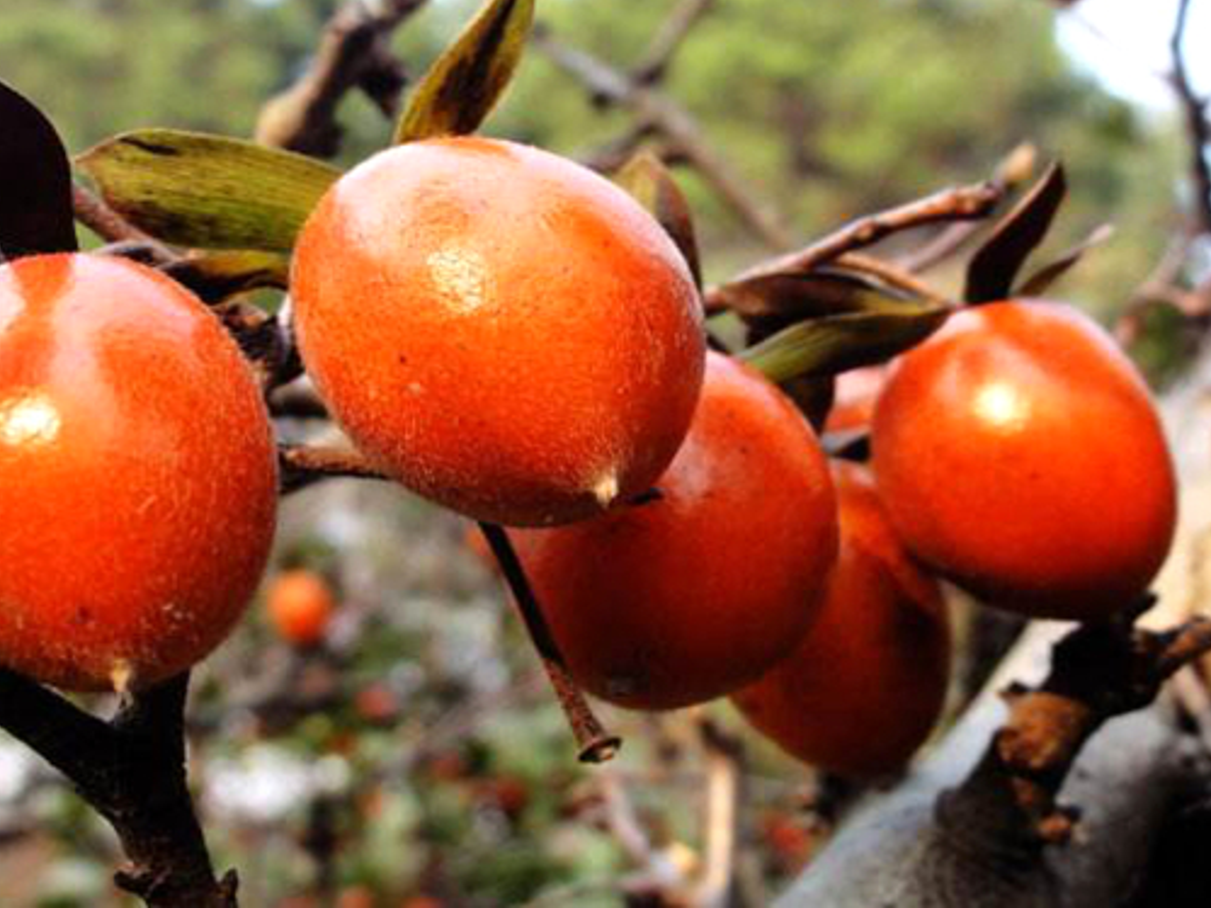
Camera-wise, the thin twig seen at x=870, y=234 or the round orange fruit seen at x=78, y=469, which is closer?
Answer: the round orange fruit
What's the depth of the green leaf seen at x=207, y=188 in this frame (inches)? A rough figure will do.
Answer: about 6 inches
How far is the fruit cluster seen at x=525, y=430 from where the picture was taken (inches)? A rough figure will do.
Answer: about 5 inches
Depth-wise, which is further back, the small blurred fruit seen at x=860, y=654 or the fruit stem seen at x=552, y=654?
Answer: the small blurred fruit
